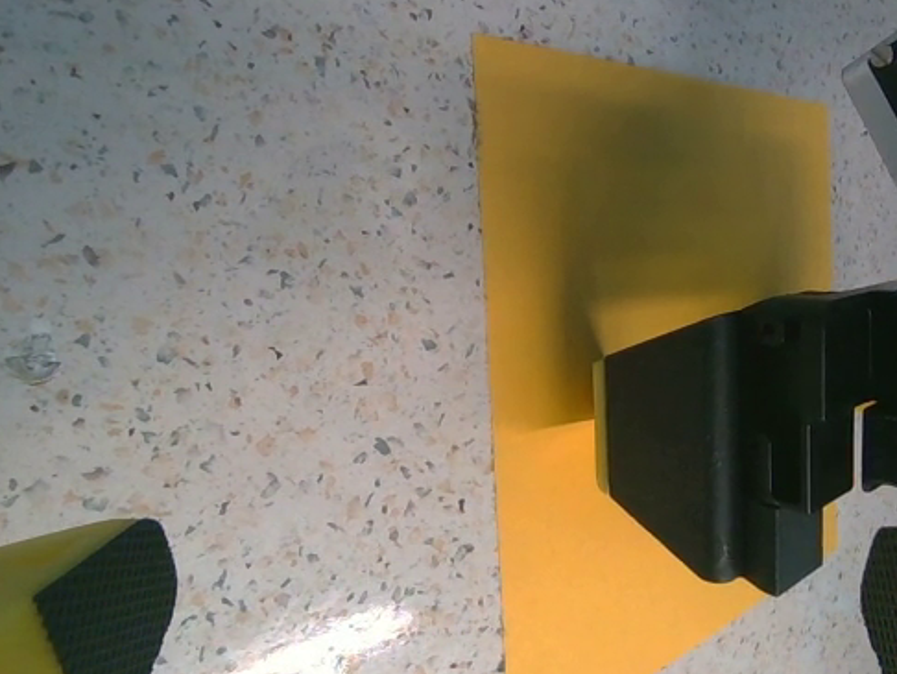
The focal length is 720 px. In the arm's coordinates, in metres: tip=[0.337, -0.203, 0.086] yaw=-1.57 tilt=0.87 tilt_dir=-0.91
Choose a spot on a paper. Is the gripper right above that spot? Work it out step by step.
Paper: pixel (656, 202)
Spot straight below the gripper: (270, 463)
Error right in the picture ≈ 0.128 m
Error up in the picture ≈ 0.067 m
Picture right, in the arm's axes = (cos(yaw), sin(yaw)) = (cos(-1.57), sin(-1.57)) = (0.001, -1.000)
Picture up, in the arm's axes = (-sin(yaw), cos(yaw)) = (1.000, 0.001)
Move = error right × picture right + error up × picture up = 0.128 × (0.001, -1.000) + 0.067 × (1.000, 0.001) = (0.067, -0.128) m
Goal = tip + move = (0.337, -0.203) + (0.067, -0.128) = (0.404, -0.331) m
Distance to move = √(0.067² + (-0.128)²) = 0.144 m
Lined up (within 0.02 m)? 0.144 ≥ 0.02, so no
